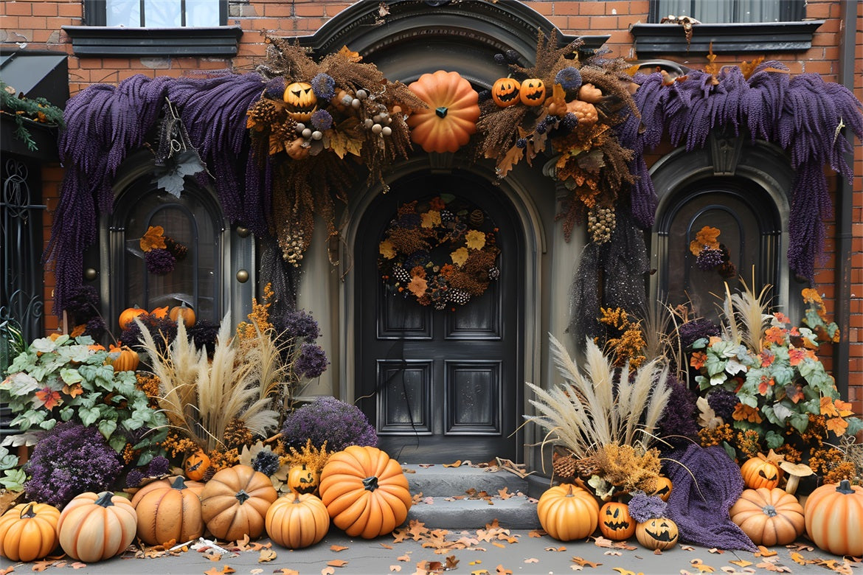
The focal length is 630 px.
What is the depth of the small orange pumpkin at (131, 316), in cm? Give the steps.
Edges: (119, 327), (144, 309)
Real size ≈ 25.7 cm
Size in pixels = sqrt((144 - 119)^2 + (327 - 309)^2) = 31 px
Distance = focal length * real size / size in pixels = 630 * 25.7 / 31 = 522.3 cm
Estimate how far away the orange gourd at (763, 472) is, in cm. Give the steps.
Edges: (740, 472), (781, 472)
Real size ≈ 30.7 cm
Size in pixels = 781 - 740 = 41 px
Distance = focal length * real size / size in pixels = 630 * 30.7 / 41 = 471.7 cm
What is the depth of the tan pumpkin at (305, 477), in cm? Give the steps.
Edges: (287, 479), (319, 479)
Real size ≈ 23.1 cm
Size in pixels = 319 - 287 = 32 px
Distance = focal length * real size / size in pixels = 630 * 23.1 / 32 = 454.8 cm
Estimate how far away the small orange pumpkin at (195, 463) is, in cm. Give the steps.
Edges: (203, 451), (188, 478)
Real size ≈ 23.1 cm
Size in pixels = sqrt((203 - 188)^2 + (478 - 451)^2) = 31 px
Distance = focal length * real size / size in pixels = 630 * 23.1 / 31 = 469.5 cm
